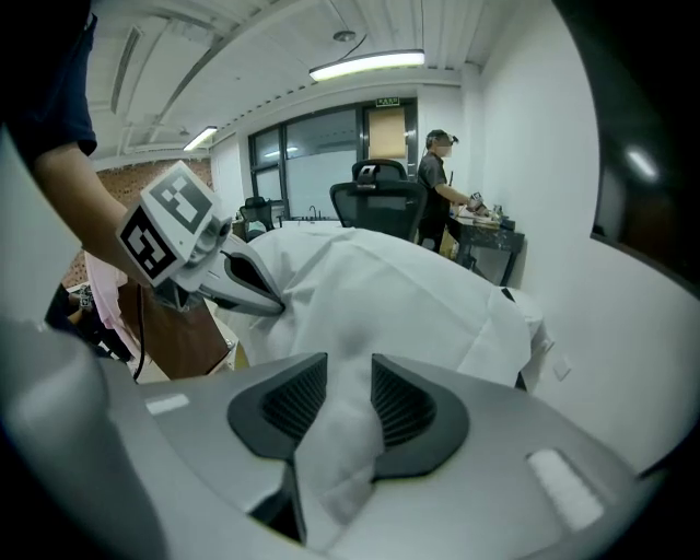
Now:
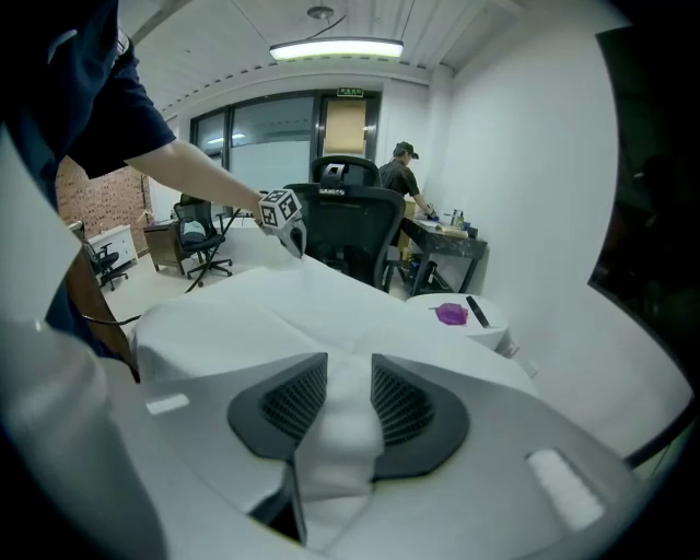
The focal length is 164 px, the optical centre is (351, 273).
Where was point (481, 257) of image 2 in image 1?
[520, 250]
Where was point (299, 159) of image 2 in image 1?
[347, 166]
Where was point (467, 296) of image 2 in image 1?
[503, 289]
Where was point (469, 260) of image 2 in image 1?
[508, 254]
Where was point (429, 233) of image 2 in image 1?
[463, 225]
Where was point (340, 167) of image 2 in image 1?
[372, 168]
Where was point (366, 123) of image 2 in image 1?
[406, 128]
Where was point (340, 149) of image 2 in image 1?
[384, 155]
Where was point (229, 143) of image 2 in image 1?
[284, 156]
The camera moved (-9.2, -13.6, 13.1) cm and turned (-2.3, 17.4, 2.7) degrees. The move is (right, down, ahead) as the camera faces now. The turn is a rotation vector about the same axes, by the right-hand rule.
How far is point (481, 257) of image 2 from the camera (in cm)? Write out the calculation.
In image 1: (520, 250)
Lens distortion: too large to triangulate
Estimated depth: about 106.1 cm
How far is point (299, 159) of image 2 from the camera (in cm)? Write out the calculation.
In image 1: (347, 166)
Lens distortion: too large to triangulate
Estimated depth: about 215.6 cm
